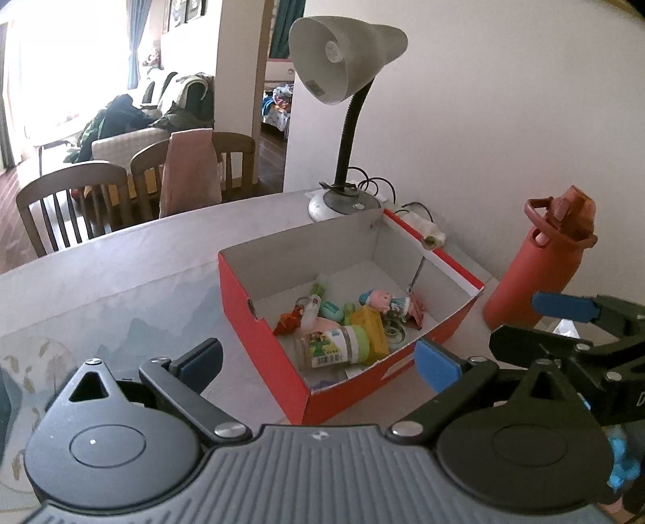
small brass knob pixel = not visible
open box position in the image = (258,282)
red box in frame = Y
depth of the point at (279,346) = 25 centimetres
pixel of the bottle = (531,274)
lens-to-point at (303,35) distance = 34 centimetres
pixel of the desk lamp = (343,198)
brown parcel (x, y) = not found
